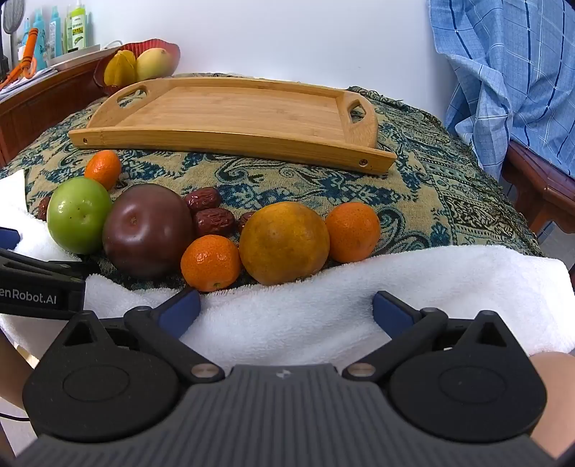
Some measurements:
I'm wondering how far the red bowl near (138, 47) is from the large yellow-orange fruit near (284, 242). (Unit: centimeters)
approx 74.4 centimeters
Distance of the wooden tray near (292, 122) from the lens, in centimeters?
31.6 centimeters or so.
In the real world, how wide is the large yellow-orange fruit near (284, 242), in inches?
About 2.0 inches, judging by the image.
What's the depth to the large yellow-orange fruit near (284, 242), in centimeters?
Around 13.8 centimeters.
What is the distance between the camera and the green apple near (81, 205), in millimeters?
Maybe 145 millimeters.
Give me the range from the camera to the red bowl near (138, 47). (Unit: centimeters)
Maybe 52.5 centimeters.
